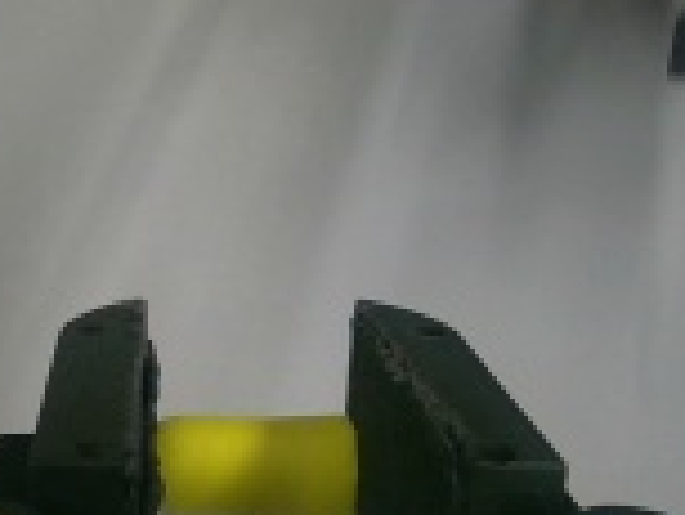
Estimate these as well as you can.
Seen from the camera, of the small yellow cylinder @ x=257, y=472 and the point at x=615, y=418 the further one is the point at x=615, y=418.
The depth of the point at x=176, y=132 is 233 millimeters.
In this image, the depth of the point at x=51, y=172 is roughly 217 millimeters.
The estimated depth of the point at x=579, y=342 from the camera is 225 millimeters.
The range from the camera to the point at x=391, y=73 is 259 millimeters.
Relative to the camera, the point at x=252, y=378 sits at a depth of 200 millimeters.
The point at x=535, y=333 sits 223 millimeters from the camera.
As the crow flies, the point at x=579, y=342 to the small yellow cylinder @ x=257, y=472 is 149 millimeters.
